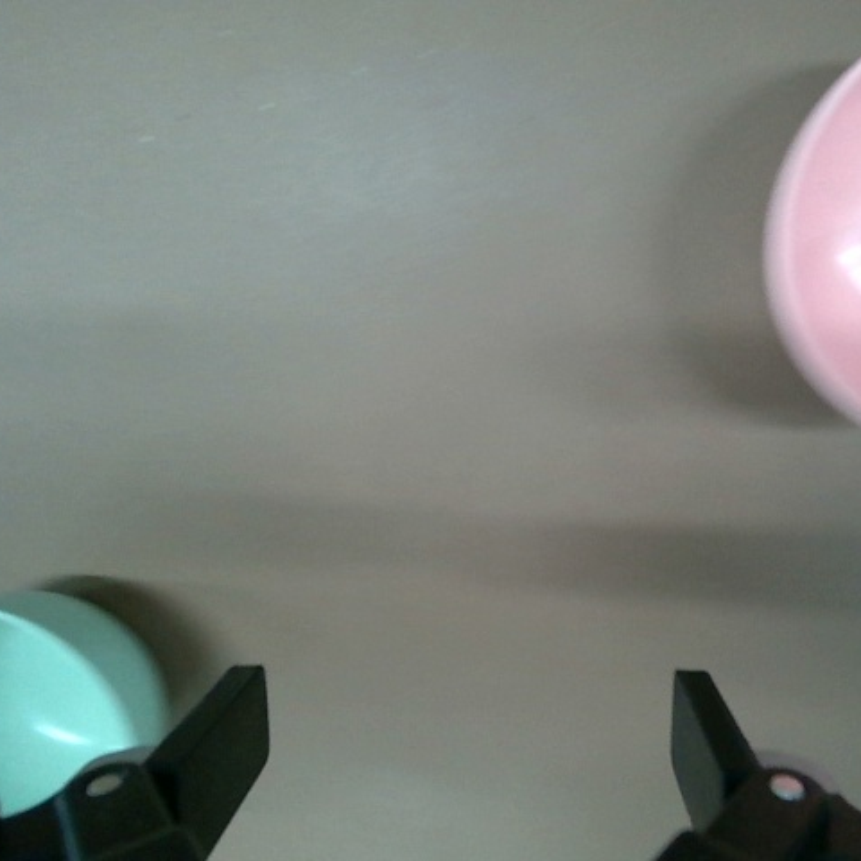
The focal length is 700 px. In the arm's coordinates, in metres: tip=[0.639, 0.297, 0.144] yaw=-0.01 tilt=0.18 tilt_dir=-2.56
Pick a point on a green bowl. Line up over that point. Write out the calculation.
Green bowl: at (54, 689)
Spot straight below the gripper: (545, 497)
Offset right in the image ~ -0.256 m
Offset up in the image ~ -0.112 m
Image right, in the arm's axes = (cos(yaw), sin(yaw)) = (cos(-0.01), sin(-0.01)) = (1.000, -0.010)
Image up, in the arm's axes = (-sin(yaw), cos(yaw)) = (0.010, 1.000)
Move = offset right * image right + offset up * image up = -0.256 * (1.000, -0.010) + (-0.112) * (0.010, 1.000) = (-0.257, -0.109) m
Target = tip + move = (0.639, 0.297) + (-0.257, -0.109) = (0.382, 0.188) m
Length of the move = sqrt((-0.257)**2 + (-0.109)**2) = 0.279 m
Lined up before the move (within 0.02 m)? 0.279 >= 0.02, so no
